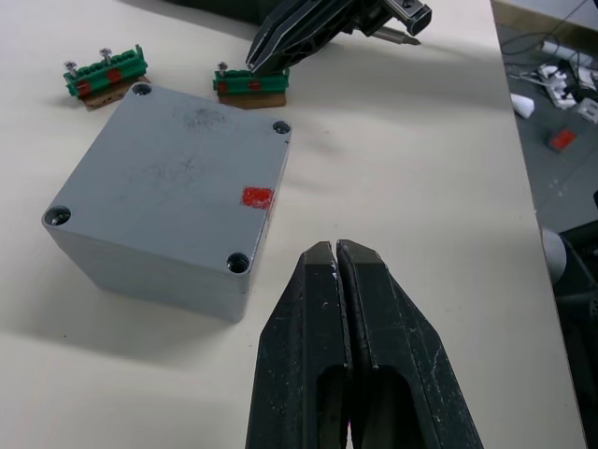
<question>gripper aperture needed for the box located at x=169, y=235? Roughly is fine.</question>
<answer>~7cm.</answer>
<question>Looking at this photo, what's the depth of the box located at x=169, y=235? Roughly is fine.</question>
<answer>~12cm.</answer>
